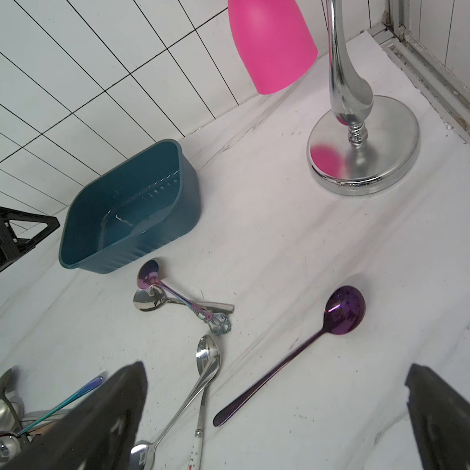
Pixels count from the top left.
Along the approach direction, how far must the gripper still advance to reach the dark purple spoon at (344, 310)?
Around 15.1cm forward.
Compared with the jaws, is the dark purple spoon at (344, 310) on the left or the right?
Right for the dark purple spoon at (344, 310).
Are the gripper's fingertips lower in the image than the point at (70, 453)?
No.
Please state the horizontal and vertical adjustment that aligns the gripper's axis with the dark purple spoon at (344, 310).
Shift 6.9cm right and 10.9cm down.
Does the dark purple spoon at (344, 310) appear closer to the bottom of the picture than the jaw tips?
No.
